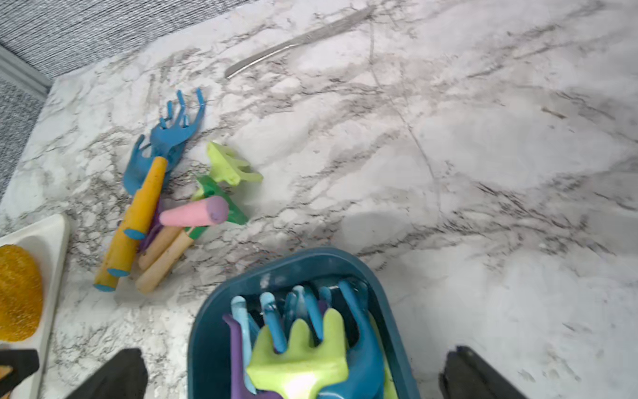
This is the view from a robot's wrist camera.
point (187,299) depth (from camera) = 0.354 metres
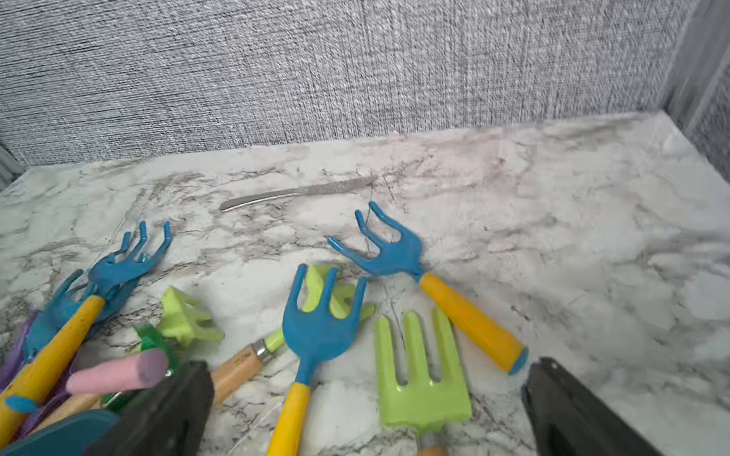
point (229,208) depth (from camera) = 0.481 metres
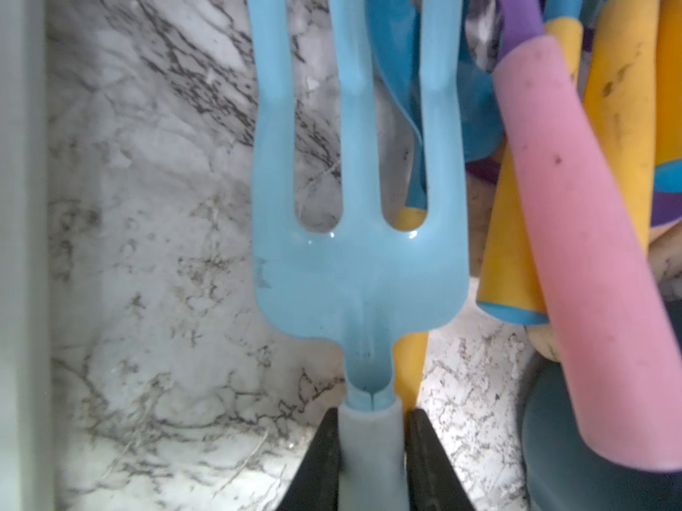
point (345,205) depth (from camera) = 0.080 metres
